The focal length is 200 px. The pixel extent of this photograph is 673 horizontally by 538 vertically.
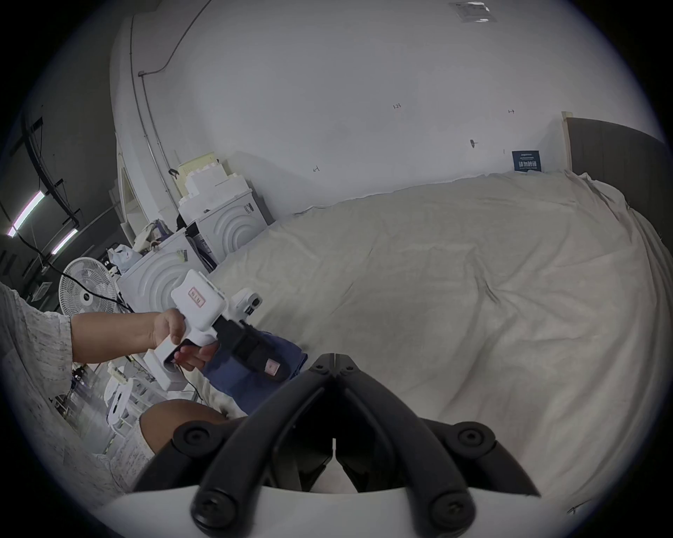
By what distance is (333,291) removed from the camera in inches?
17.47

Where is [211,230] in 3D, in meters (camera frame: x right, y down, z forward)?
(-0.847, -0.259, 1.163)

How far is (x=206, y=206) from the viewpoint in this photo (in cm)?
116.6

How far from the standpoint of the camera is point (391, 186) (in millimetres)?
1086

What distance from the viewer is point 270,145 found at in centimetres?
124.2

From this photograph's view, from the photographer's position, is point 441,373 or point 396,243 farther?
point 396,243

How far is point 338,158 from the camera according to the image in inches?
44.04

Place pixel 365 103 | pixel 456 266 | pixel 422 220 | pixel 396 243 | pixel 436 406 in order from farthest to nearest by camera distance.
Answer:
pixel 365 103
pixel 422 220
pixel 396 243
pixel 456 266
pixel 436 406

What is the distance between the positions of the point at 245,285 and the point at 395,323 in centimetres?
55.5

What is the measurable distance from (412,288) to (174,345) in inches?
16.66

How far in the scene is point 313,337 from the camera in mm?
354

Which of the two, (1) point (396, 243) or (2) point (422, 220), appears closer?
(1) point (396, 243)

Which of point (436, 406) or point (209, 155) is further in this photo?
point (209, 155)

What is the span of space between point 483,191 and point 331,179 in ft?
3.037

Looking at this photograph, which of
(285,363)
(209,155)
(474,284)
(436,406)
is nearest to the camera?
(436,406)

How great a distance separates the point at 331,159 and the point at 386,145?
1.193 ft

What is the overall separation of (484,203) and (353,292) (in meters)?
0.503

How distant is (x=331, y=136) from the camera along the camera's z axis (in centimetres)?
103.9

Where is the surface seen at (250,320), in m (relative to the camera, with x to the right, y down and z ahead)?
(-0.223, 0.134, 0.476)

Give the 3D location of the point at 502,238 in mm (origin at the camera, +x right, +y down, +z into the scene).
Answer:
(373, -69, 344)

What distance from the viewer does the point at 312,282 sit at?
1.685ft

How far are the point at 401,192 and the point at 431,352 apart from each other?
0.830m

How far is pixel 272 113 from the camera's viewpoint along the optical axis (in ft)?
3.499
